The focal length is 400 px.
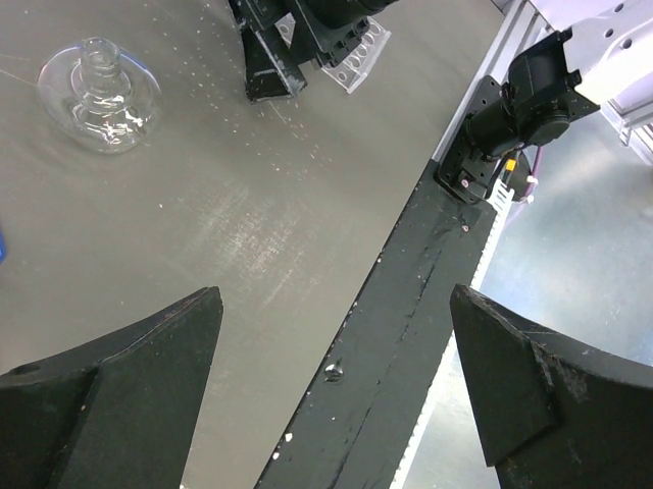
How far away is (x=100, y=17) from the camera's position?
33.5cm

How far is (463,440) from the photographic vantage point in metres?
0.41

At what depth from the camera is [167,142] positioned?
1.115 feet

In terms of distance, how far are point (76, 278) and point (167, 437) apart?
0.779 feet

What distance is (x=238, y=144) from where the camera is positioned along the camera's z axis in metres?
0.37

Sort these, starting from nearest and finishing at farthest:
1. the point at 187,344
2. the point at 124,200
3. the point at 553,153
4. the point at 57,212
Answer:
1. the point at 187,344
2. the point at 57,212
3. the point at 124,200
4. the point at 553,153

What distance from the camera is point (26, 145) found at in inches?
11.51

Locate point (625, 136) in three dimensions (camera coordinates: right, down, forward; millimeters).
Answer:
(521, -194, 698)

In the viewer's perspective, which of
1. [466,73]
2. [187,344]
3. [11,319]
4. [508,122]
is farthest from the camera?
[466,73]

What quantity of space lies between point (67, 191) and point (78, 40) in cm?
13.0

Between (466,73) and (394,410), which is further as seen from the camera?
(466,73)

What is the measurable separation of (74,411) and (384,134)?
42.5 centimetres

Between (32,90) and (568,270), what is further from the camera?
(568,270)

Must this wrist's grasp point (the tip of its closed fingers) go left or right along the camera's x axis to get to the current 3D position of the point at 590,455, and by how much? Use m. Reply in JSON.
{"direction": "right", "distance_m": 0.043}

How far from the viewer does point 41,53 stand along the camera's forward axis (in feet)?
1.01

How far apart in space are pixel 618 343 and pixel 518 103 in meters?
0.40

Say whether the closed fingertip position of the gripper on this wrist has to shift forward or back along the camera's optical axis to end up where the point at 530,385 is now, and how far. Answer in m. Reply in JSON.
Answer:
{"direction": "back", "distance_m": 0.062}

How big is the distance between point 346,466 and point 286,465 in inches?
2.24

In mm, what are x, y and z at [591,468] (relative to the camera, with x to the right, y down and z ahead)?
(45, 39, 69)

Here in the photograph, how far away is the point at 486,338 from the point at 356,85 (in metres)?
0.39

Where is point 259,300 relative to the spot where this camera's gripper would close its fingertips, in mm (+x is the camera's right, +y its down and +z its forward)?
(-64, 29, 199)

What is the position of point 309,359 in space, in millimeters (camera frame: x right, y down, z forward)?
(-20, 102, 358)

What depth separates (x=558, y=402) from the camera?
0.08m

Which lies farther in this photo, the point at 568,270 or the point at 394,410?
the point at 568,270

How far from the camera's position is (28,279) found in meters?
0.28

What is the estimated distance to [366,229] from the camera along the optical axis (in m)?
0.41

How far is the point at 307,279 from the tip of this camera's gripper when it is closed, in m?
0.23
